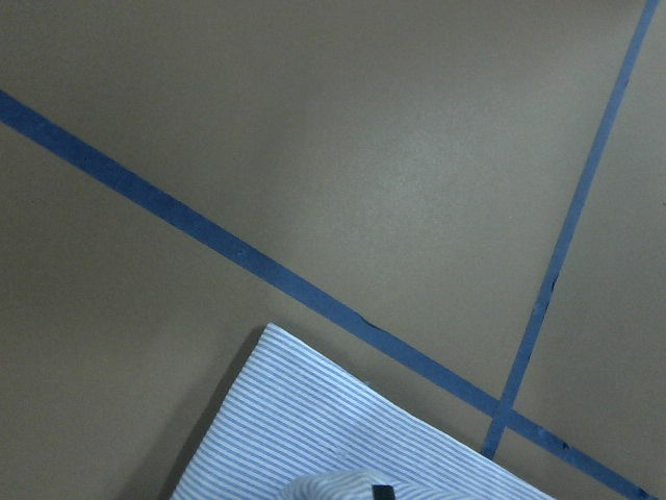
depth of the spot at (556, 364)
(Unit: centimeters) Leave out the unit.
27.8

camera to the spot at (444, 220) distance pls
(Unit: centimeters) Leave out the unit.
25.3

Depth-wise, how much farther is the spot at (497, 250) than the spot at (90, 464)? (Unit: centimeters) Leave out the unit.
8.9

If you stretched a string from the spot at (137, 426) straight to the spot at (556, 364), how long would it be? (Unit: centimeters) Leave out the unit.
22.3

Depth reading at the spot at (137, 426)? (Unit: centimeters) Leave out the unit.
18.5

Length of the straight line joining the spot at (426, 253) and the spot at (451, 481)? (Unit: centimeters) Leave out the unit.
11.0

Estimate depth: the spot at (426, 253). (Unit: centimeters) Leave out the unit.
24.7

